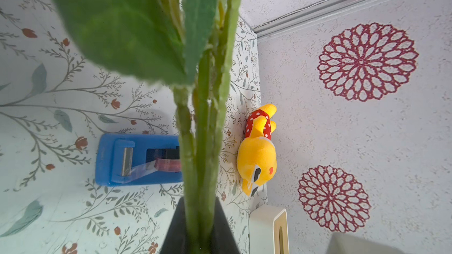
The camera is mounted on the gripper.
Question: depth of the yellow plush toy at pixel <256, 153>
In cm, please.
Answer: 38.7 centimeters.

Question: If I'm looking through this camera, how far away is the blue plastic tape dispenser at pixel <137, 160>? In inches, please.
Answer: 7.6 inches.

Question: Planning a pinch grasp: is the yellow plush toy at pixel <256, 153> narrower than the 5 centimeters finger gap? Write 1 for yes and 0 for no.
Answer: 0

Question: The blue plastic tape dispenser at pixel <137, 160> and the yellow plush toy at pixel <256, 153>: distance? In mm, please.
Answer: 270 millimeters.

